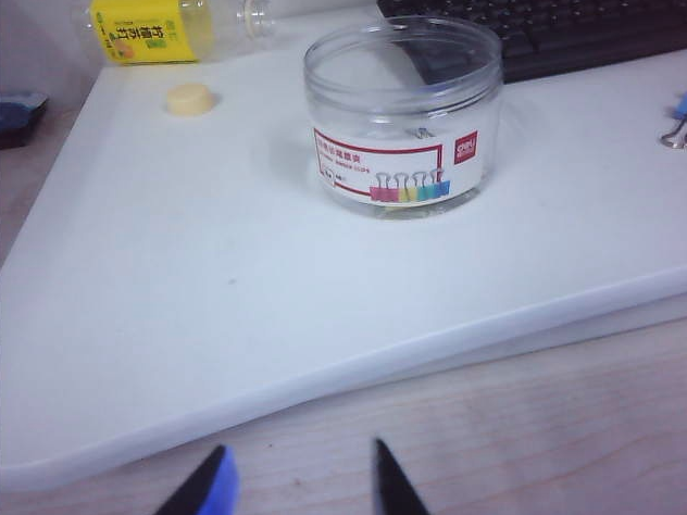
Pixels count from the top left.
Input: Does the camera see the surface at x=147, y=140 from a shorter distance than the surface at x=452, y=258? Return a boolean.
Output: false
Input: What's the straight distance from the surface at x=550, y=211 over to the surface at x=624, y=246? Answer in a sentence.
Output: My estimate is 38 millimetres.
Input: Report the depth value at the surface at x=303, y=470. Tell me briefly.
Output: Approximately 223 millimetres.
Input: Which of these two is further from the camera: the surface at x=280, y=15, the surface at x=90, y=454? Answer in a sentence.
Output: I'd go with the surface at x=280, y=15.
Input: The surface at x=280, y=15 and the surface at x=452, y=258: distance? Tell me briefly.
Output: Close to 415 millimetres.
Input: Quick one: depth of the surface at x=624, y=246? Tell me briefly.
Output: Around 224 millimetres.
